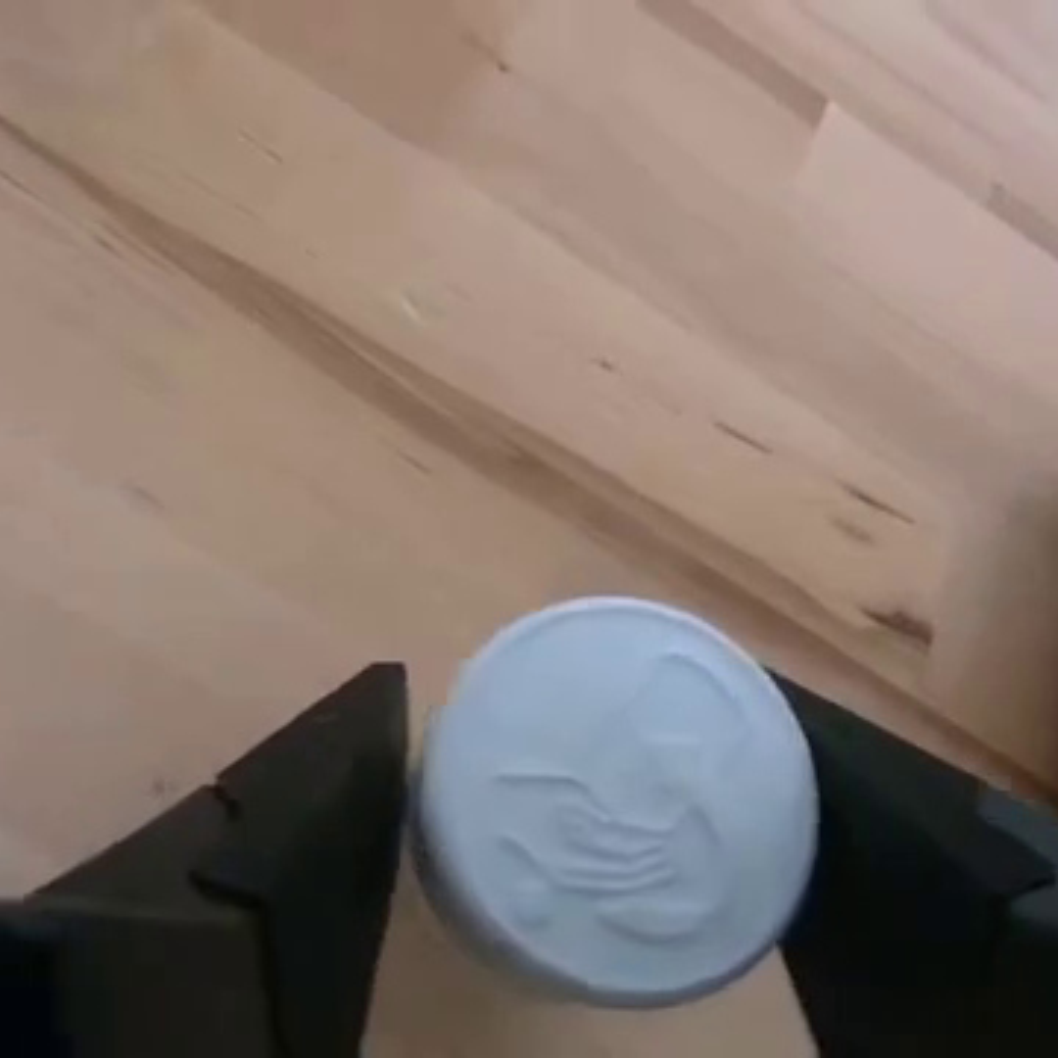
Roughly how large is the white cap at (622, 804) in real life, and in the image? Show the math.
Actual span ≈ 3.2 cm
Edge pixels: (449, 700), (795, 907)
Span in the image = √((795 − 449)² + (907 − 700)²) = 403 px
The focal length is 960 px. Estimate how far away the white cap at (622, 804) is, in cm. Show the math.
Distance from the camera = focal length × actual span ÷ span in the image = 960 × 3.2 ÷ 403 = 7.6 cm
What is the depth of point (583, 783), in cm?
7.7
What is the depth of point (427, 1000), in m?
0.132
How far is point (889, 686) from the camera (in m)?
0.177
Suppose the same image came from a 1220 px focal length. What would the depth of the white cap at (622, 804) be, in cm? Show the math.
Distance from the camera = focal length × actual span ÷ span in the image = 1220 × 3.2 ÷ 403 = 9.7 cm
